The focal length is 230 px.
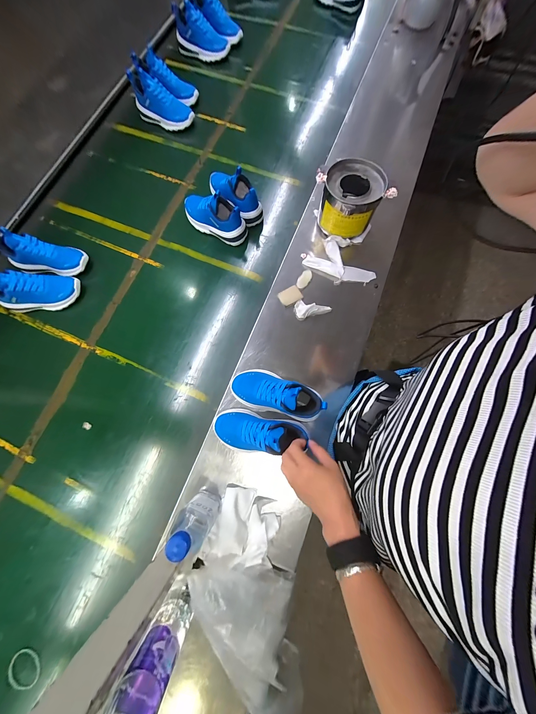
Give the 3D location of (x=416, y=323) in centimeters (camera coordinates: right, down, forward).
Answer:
(80.8, -18.4, 126.4)

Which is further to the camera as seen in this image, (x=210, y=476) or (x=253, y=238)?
(x=253, y=238)

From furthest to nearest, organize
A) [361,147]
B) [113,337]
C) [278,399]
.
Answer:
[361,147]
[113,337]
[278,399]

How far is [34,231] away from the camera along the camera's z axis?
2.119 feet

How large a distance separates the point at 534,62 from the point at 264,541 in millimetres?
1971

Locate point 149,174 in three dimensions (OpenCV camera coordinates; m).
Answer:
(-0.367, -0.564, 0.718)

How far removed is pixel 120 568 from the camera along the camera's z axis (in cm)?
46.0

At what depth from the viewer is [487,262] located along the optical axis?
1339mm

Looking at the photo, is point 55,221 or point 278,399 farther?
point 55,221

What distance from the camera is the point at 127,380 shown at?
1.858ft

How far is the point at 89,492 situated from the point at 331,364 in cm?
60.7

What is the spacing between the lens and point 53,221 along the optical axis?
0.662 meters

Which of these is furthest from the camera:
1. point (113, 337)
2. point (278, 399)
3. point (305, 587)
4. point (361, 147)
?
point (361, 147)

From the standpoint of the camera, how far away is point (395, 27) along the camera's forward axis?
84.2cm

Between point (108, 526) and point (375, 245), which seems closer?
point (108, 526)

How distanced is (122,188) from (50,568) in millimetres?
993

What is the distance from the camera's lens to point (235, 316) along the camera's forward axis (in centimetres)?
59.2

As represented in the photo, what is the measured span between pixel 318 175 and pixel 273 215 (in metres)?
0.179

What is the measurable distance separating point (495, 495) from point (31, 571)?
77.8cm

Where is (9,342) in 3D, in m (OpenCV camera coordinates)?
(-0.897, -0.049, 0.805)

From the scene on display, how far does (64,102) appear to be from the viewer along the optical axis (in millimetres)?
767

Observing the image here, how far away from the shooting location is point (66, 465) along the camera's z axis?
0.519m

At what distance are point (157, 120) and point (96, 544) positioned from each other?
117.0 cm
